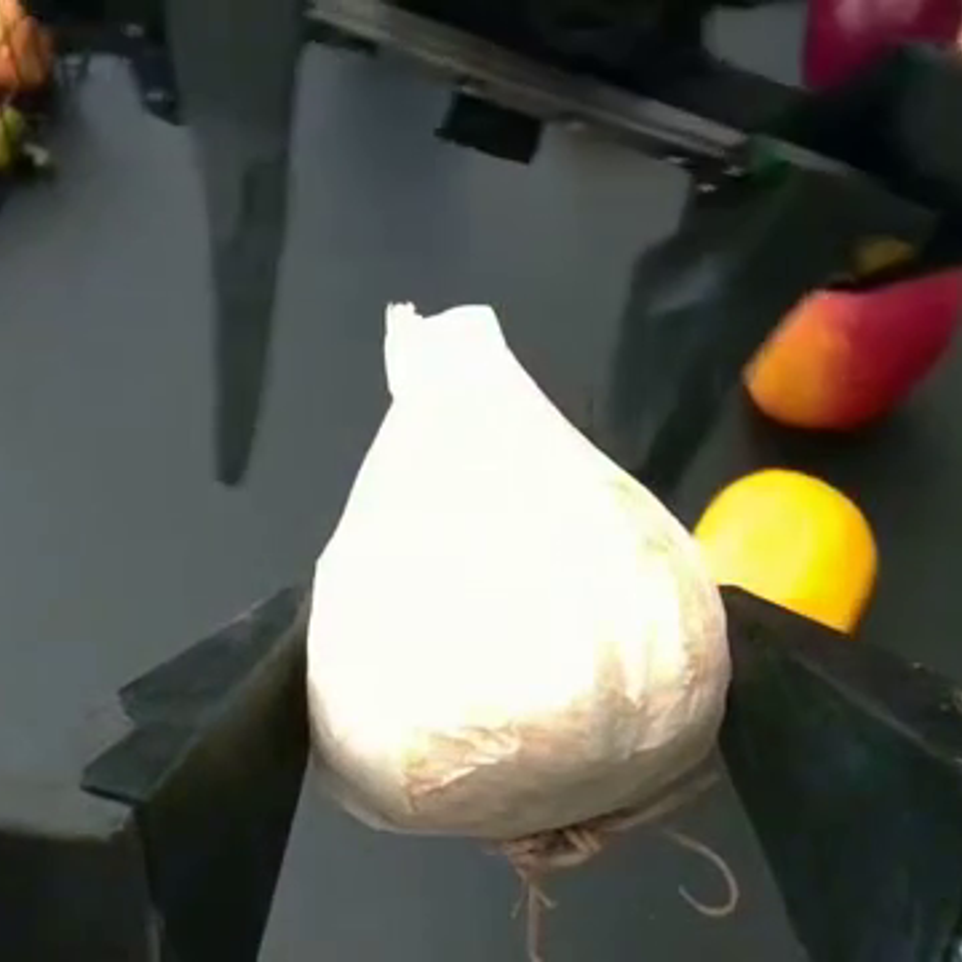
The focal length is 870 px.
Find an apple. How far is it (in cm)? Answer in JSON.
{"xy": [845, 356], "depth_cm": 28.4}
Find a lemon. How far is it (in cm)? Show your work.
Position in the image: (781, 530)
Edge pixels: (709, 507), (875, 573)
Apparent span = sqrt((875 - 709)^2 + (573 - 507)^2) = 179 px
Physical span: about 5.1 cm
Distance = focal length * physical span / apparent span = 870 * 5.1 / 179 = 24.8 cm
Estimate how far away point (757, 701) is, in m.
0.090
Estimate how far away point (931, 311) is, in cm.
27.5
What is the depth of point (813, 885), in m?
0.081
